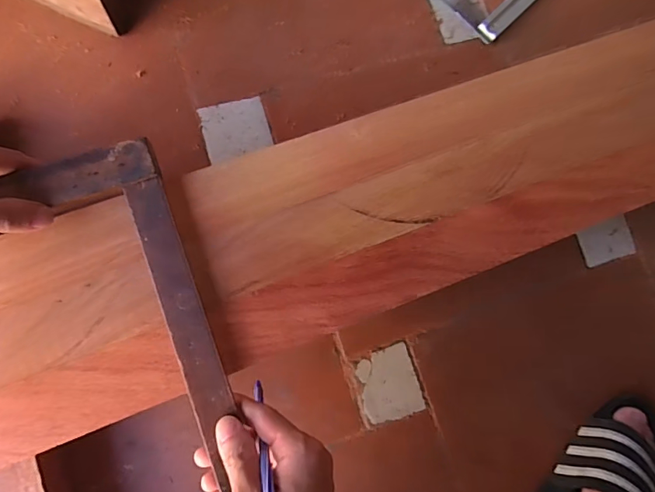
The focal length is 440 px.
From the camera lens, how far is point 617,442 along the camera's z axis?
1.551ft

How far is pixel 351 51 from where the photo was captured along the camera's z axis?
19.75 inches

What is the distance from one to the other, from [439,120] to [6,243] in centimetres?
37.2

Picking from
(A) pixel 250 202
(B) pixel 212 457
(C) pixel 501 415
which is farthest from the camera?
(C) pixel 501 415

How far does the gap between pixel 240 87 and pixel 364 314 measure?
283 mm

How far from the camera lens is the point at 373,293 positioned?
0.377m

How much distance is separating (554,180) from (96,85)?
46.5cm

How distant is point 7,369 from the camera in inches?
12.47

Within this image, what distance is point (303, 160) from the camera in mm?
373

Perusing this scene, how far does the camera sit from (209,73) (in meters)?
0.471

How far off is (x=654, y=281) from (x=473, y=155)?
0.309 m

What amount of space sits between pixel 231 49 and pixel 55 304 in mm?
321

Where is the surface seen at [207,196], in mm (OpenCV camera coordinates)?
(-100, -42, 358)

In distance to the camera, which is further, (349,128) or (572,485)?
(572,485)

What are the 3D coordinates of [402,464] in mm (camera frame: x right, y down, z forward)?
(76, 225, 477)

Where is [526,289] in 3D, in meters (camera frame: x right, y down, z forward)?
(0.225, 0.048, 0.526)

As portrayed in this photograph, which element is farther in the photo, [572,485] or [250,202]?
[572,485]

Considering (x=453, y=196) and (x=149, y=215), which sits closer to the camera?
(x=149, y=215)

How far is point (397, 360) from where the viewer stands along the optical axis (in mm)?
488

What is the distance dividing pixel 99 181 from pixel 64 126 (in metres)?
0.173

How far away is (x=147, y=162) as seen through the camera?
32.7 cm

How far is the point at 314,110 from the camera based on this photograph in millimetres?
489

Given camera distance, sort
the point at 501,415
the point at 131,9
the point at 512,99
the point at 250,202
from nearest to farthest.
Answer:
the point at 250,202 < the point at 512,99 < the point at 131,9 < the point at 501,415
